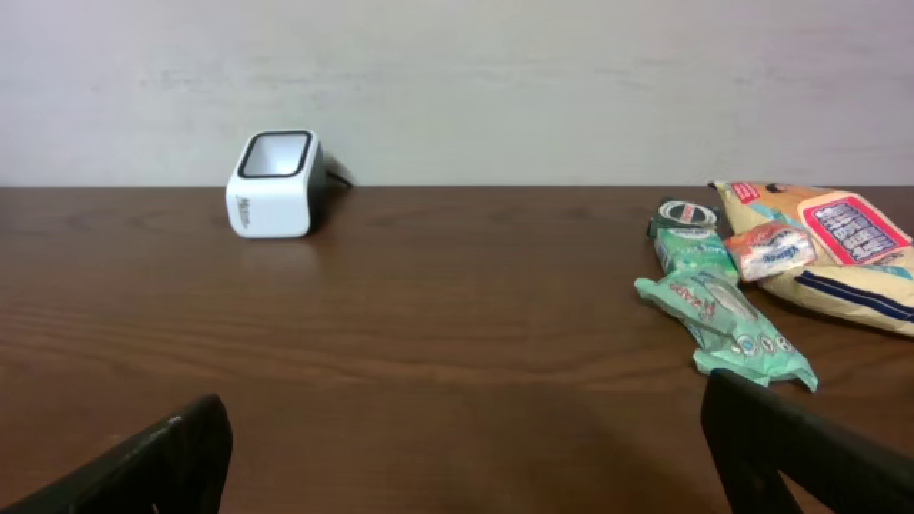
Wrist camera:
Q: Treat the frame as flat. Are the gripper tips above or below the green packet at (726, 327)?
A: The gripper tips appear below the green packet at (726, 327) in the frame.
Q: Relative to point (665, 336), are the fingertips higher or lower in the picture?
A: In the picture, the fingertips appear lower than point (665, 336).
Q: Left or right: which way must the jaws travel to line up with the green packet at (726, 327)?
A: Going by the photo, right.
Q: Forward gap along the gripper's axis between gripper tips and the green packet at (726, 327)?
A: Roughly 19.6 centimeters.
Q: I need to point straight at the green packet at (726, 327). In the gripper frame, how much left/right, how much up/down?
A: You'd move 18.6 centimeters right and 10.5 centimeters down.
